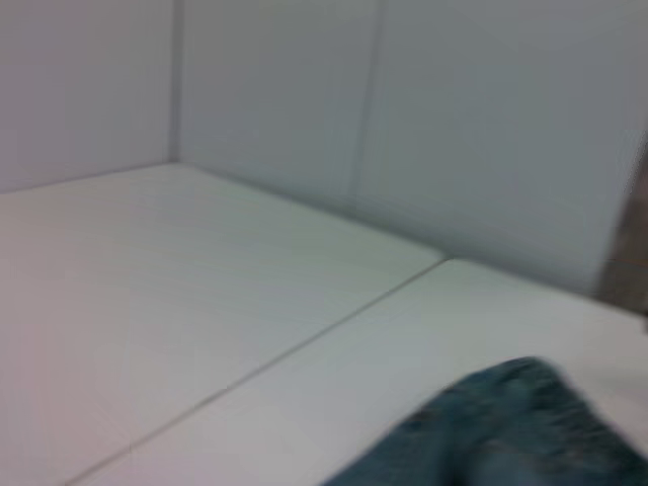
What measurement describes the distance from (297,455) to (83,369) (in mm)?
217

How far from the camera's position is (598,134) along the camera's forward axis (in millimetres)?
789

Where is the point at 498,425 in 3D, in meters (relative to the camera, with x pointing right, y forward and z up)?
(0.149, 0.511, -0.148)

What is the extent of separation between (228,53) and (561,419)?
2.652 feet

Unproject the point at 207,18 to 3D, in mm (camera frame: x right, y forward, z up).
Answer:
(-190, 1070, 393)

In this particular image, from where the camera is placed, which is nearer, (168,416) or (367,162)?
(168,416)

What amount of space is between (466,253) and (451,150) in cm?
15.9

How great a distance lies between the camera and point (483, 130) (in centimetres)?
86.8

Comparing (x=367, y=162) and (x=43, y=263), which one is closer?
(x=43, y=263)

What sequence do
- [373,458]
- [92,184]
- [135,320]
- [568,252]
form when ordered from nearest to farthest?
[373,458] < [135,320] < [568,252] < [92,184]

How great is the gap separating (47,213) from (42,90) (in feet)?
0.627

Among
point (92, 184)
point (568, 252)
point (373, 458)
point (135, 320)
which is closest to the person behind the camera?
point (373, 458)

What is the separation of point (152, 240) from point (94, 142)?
29.8 cm

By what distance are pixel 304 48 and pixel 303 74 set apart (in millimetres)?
40

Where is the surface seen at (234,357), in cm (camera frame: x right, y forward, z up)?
(-8.2, 60.7, -11.0)

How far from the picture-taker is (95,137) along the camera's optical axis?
1.053 metres

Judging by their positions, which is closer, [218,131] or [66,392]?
[66,392]

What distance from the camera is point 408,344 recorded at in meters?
0.666

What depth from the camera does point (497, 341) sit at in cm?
69.2

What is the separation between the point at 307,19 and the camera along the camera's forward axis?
97.1 centimetres

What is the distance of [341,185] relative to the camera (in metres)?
1.027

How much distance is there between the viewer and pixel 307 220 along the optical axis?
1003mm

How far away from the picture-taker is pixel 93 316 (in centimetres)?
65.3
